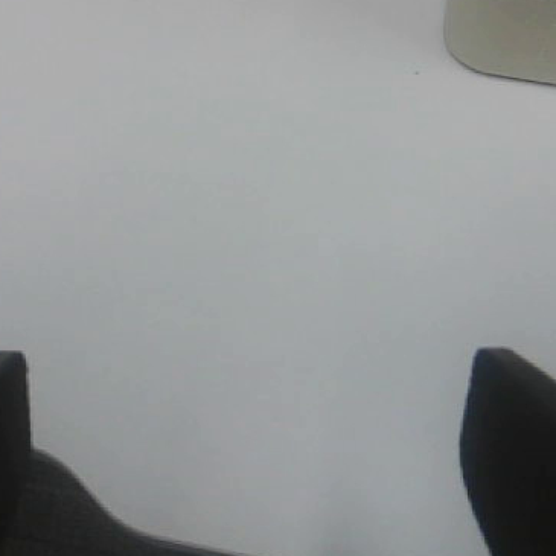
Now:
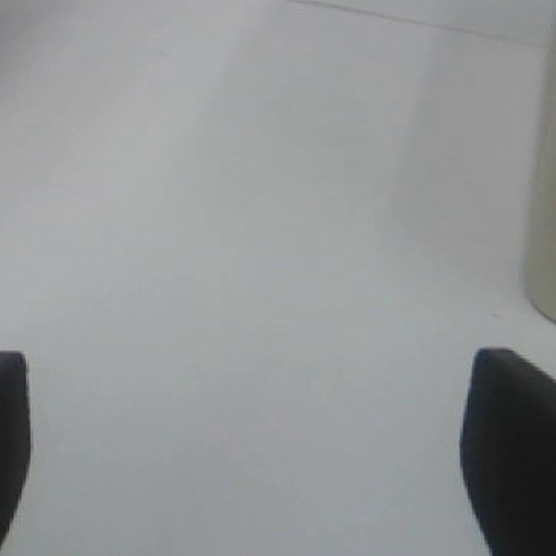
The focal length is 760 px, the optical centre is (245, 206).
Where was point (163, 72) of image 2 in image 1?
out of view
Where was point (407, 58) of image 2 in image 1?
out of view
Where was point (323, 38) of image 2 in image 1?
out of view
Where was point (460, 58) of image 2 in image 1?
out of view
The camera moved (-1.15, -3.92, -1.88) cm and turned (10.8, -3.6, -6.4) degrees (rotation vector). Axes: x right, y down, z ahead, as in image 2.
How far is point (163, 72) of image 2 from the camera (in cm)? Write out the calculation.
Match in image 1: out of view, so can't triangulate
Depth ≈ 50.1 cm
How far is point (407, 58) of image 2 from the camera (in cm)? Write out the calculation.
Match in image 1: out of view, so can't triangulate
Depth ≈ 51.3 cm
